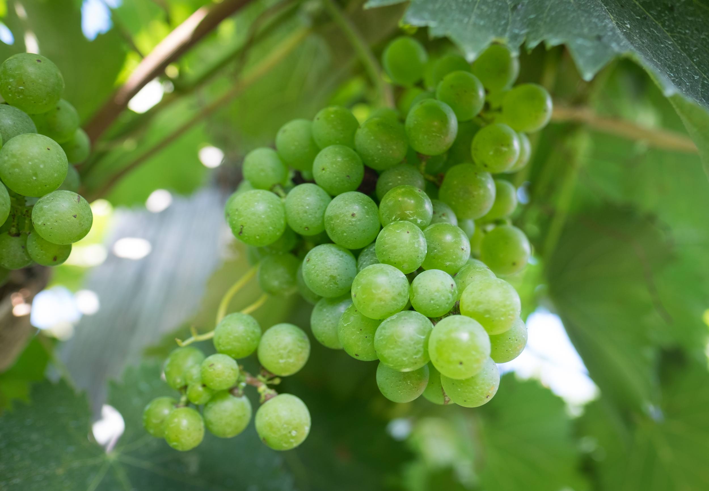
Tell me the distance from the camera to the green grape at (459, 346). Answer in a sentence.
I'd say 15.3 cm.
Estimate the green grape at (459, 346)'s real width, not how big it looks in the image. Answer in a sentence.
It's about 1.4 cm across.
